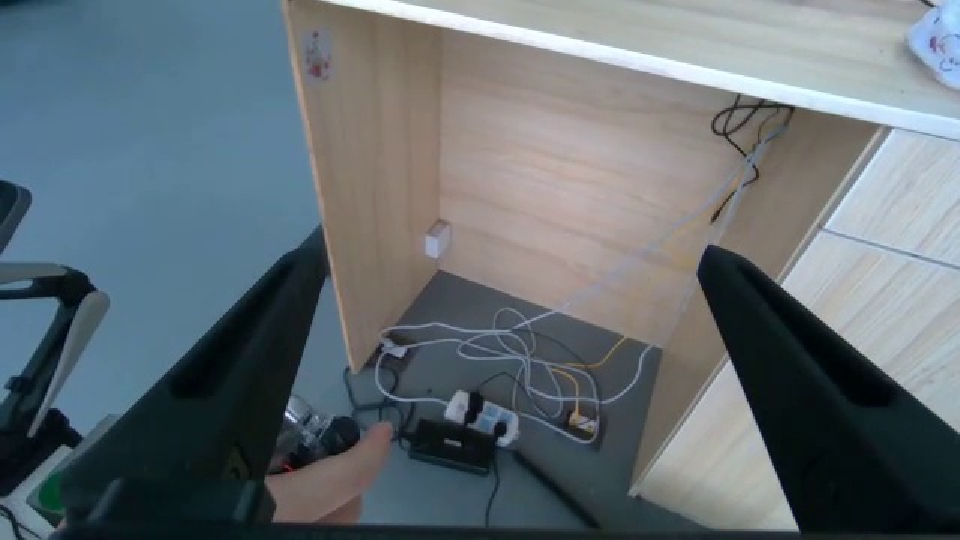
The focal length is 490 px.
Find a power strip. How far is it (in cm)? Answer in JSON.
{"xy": [483, 411], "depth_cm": 116.2}
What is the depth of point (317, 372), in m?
1.240
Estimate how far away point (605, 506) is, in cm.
106.6
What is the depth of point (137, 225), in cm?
158.9
